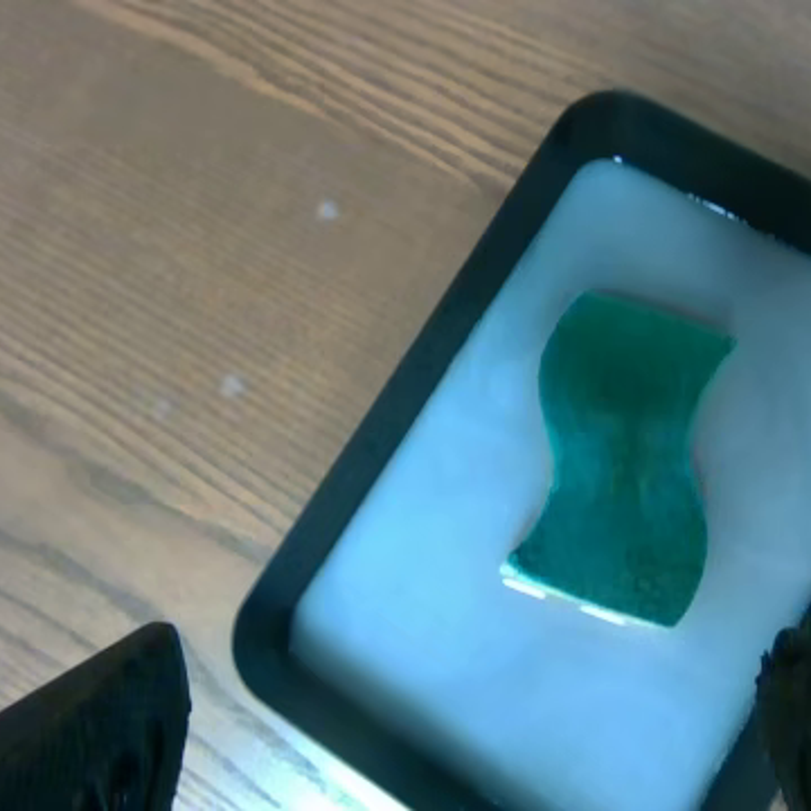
<question>Please say if the small rectangular black tray at (616,125) is on the left or right of the tool. Answer in a sentence.</question>
<answer>To bring the tool in line with the small rectangular black tray at (616,125), nudge it right.</answer>
<question>Figure out the distance from the fingertips to the green sponge at (611,550). Answer in a sentence.</question>
<answer>The separation between the fingertips and the green sponge at (611,550) measures 17.5 centimeters.</answer>
<question>The small rectangular black tray at (616,125): how far in front of the fingers, along the direction the hand points? Answer in a sentence.</question>
<answer>The forward offset of the small rectangular black tray at (616,125) from the gripper's fingertips along the gripper's axis is 24.7 centimeters.</answer>
